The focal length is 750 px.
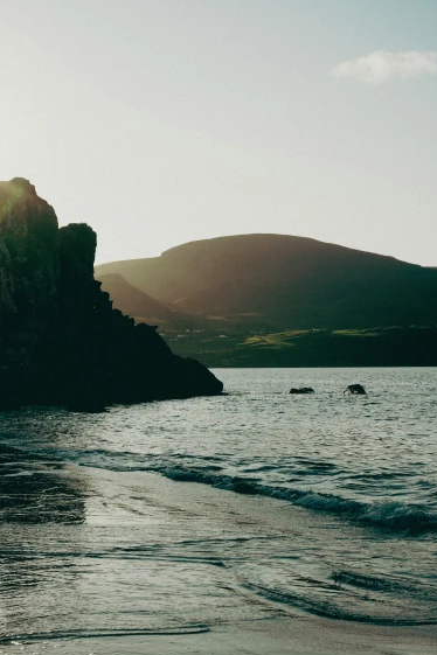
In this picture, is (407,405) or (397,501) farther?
(407,405)

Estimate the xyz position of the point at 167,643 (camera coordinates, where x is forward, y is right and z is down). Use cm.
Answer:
(760, -52, 325)

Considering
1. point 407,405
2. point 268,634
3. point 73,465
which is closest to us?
point 268,634

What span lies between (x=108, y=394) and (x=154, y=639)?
7090 centimetres

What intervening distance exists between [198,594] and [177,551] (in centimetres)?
276

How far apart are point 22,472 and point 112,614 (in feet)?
54.1

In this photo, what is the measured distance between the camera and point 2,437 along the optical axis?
39.0m

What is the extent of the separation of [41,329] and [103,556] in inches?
2670

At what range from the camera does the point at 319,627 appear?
27.5ft

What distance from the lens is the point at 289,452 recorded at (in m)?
31.1

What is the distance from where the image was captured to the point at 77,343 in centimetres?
7932

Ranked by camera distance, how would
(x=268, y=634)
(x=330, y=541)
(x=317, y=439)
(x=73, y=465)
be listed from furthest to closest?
1. (x=317, y=439)
2. (x=73, y=465)
3. (x=330, y=541)
4. (x=268, y=634)

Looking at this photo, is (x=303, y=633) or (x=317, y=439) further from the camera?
(x=317, y=439)

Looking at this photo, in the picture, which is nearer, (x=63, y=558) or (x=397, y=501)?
(x=63, y=558)

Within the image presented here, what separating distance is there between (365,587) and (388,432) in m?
32.3

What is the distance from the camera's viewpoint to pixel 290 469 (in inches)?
987

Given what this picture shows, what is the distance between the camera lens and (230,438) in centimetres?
3780

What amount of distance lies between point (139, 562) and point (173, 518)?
433cm

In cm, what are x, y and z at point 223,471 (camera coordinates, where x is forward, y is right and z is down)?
(2490, 17, 481)

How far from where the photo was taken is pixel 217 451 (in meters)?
31.5

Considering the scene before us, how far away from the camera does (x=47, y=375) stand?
74900mm

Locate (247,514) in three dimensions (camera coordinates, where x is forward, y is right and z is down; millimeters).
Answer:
(16664, 637, 4188)

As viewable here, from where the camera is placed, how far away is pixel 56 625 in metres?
8.09
